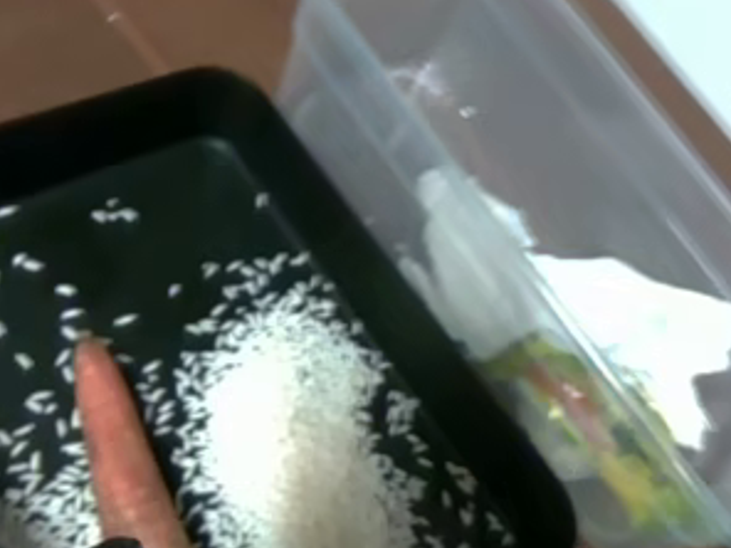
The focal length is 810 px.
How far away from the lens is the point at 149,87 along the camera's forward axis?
369 millimetres

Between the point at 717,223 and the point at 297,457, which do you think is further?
the point at 717,223

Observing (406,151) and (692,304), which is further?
(692,304)

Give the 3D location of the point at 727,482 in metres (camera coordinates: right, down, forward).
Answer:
(0.179, 0.104, 0.371)

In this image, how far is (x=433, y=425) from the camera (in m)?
0.37

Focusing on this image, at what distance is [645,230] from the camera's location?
1.344ft

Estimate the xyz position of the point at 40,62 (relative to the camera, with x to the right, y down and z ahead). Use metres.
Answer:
(-0.148, -0.098, 0.409)

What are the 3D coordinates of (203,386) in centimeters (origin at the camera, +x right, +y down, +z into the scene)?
(-6.5, 4.7, 35.1)

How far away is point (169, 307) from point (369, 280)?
3.39 inches

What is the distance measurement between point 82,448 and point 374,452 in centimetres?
11.5

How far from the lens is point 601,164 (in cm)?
41.7

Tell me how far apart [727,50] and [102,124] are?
41.3cm

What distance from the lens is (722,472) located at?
384 millimetres

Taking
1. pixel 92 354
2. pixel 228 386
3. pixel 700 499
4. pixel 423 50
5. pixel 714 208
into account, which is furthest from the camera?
pixel 423 50

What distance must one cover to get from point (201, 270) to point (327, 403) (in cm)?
8.2

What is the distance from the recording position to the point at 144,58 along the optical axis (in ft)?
1.41

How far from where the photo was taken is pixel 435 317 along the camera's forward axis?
0.35 meters

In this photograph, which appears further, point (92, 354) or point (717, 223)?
point (717, 223)

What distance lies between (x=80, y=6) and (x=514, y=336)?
0.900 feet

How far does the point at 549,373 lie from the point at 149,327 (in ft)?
0.55

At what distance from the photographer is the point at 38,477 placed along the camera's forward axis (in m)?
0.32

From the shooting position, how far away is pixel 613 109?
0.40 m

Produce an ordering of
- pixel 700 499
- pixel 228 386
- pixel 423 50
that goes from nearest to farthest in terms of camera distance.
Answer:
pixel 700 499
pixel 228 386
pixel 423 50
